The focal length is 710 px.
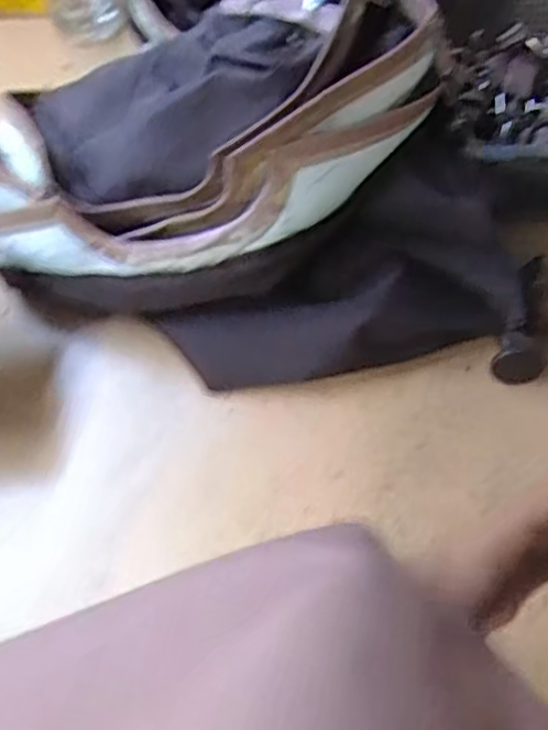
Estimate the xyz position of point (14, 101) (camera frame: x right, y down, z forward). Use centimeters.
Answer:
(-19.8, -20.4, 58.0)

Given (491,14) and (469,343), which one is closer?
(469,343)

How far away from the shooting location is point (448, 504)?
41.8cm

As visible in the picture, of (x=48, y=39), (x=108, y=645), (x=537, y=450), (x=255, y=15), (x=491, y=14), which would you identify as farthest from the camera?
(x=48, y=39)

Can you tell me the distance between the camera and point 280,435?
0.455 meters

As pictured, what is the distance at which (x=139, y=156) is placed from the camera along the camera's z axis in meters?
0.491

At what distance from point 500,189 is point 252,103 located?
17.7 cm

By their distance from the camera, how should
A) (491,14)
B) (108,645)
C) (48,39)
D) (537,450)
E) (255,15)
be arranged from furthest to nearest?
(48,39) > (491,14) > (255,15) > (537,450) > (108,645)

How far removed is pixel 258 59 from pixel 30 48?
1.229ft

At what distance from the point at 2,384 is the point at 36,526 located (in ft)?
0.365

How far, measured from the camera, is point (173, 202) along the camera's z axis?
18.59 inches

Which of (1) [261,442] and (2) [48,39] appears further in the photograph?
(2) [48,39]

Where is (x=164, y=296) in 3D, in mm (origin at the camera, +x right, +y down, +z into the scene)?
(-69, -44, 472)

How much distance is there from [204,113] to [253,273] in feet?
0.346

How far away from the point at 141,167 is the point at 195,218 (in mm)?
63

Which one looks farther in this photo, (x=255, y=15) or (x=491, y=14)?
(x=491, y=14)

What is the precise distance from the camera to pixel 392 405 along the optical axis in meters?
0.457

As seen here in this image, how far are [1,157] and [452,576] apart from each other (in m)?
0.450

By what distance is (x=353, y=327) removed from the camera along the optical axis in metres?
0.446

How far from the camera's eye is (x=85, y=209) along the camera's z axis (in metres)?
0.487

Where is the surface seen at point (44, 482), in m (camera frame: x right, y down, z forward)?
(-0.146, 0.076, 0.474)

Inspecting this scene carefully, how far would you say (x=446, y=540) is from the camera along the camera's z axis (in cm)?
40.6

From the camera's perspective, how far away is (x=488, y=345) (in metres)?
0.458
